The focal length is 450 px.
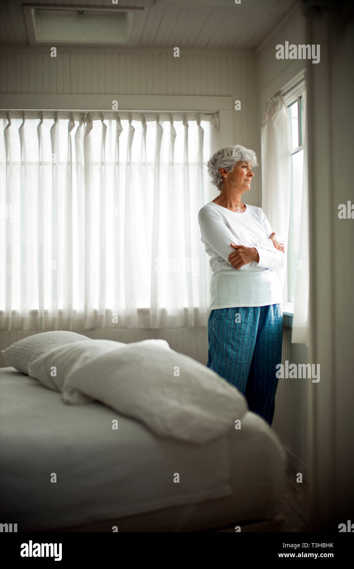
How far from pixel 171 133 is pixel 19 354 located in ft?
6.18

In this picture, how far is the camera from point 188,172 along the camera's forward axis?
10.0 feet

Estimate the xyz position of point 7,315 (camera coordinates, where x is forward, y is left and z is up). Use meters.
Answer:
(2.95, 1.10, -0.20)

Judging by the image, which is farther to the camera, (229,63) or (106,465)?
(229,63)

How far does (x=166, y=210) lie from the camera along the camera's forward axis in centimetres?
307

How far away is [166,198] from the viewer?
3.07 meters

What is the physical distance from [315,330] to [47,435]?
67 centimetres

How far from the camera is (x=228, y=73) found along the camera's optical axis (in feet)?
9.94

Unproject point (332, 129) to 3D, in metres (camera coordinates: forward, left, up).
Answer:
(1.06, -0.37, 0.37)

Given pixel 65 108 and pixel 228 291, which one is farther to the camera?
pixel 65 108

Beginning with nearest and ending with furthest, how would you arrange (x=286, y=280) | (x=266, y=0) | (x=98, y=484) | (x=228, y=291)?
(x=98, y=484), (x=266, y=0), (x=228, y=291), (x=286, y=280)

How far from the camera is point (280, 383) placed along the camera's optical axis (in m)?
2.52

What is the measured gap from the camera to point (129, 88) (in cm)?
297

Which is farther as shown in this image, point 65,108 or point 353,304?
point 65,108

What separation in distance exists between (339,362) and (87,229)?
2.25 meters

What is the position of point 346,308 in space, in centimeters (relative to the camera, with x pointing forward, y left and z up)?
(106, -40, -6)

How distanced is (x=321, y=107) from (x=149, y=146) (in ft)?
7.02

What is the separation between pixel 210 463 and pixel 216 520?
137 millimetres

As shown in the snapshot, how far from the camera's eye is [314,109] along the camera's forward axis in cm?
107

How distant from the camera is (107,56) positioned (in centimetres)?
294

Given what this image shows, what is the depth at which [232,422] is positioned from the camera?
3.38 ft

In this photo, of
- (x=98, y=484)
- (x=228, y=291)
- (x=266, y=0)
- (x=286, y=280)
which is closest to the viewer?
(x=98, y=484)

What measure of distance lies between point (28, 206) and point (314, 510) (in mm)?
2573
